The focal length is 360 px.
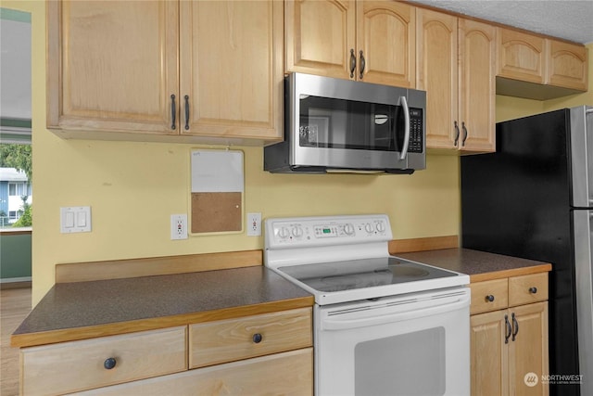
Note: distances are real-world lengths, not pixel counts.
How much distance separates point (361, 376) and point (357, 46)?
4.65ft

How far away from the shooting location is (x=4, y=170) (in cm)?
507

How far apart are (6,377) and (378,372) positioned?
2.58 meters

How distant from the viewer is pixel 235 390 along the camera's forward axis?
120 cm

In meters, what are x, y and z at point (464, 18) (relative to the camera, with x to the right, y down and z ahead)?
(0.91, -0.97, 1.96)

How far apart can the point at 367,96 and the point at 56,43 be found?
3.95 feet

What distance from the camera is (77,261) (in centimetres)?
154

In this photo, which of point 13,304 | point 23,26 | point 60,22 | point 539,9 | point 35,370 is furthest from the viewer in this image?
point 13,304

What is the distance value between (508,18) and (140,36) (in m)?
1.91

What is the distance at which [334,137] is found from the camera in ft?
5.16

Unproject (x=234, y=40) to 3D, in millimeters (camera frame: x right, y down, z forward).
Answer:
(-251, -640, 1469)

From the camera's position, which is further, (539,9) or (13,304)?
(13,304)

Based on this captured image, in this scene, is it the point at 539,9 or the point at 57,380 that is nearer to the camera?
the point at 57,380

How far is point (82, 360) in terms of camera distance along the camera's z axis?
1035 mm

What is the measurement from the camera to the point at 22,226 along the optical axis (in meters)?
5.40

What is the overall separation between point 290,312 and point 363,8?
1.40 meters

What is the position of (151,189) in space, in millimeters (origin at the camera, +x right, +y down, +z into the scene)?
(-666, -38, 1658)

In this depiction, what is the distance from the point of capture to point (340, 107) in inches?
62.2

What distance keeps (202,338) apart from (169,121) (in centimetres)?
80

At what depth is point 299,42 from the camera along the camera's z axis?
1579 mm

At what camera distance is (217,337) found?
1.19 meters

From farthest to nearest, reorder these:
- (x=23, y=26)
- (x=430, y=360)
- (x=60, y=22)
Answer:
1. (x=23, y=26)
2. (x=430, y=360)
3. (x=60, y=22)

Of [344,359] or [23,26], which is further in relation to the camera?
[23,26]
